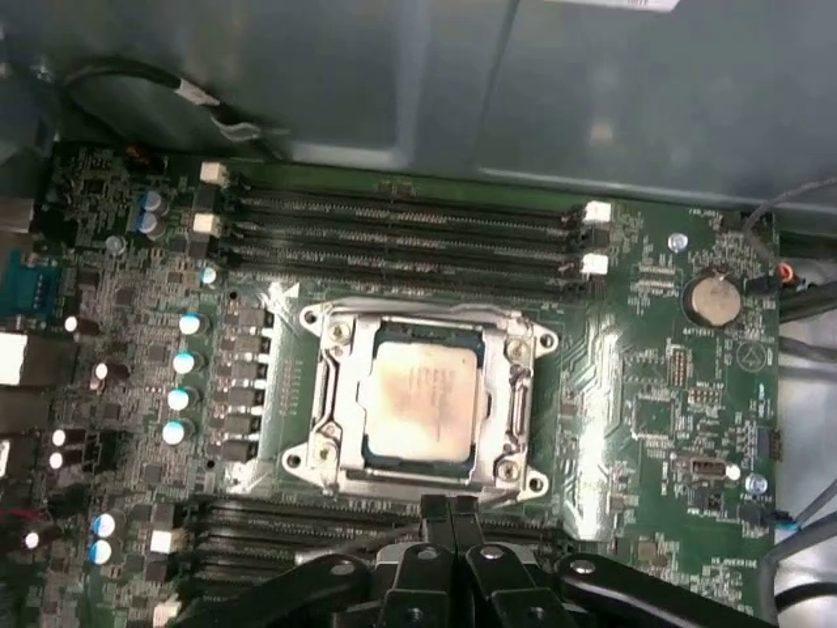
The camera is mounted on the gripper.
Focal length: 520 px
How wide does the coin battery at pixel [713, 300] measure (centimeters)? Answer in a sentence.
To fit around the coin battery at pixel [713, 300], the fingers should spread 2.4 cm.

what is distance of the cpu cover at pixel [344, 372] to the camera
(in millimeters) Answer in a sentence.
Relative to the camera, the cpu cover at pixel [344, 372] sits at a depth of 198 mm.

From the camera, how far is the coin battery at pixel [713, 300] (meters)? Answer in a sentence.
Measured from the camera, the coin battery at pixel [713, 300] is 0.205 m away.

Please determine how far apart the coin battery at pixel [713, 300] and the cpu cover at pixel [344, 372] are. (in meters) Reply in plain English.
Straight-line distance, the coin battery at pixel [713, 300] to the cpu cover at pixel [344, 372]: 0.148 m.

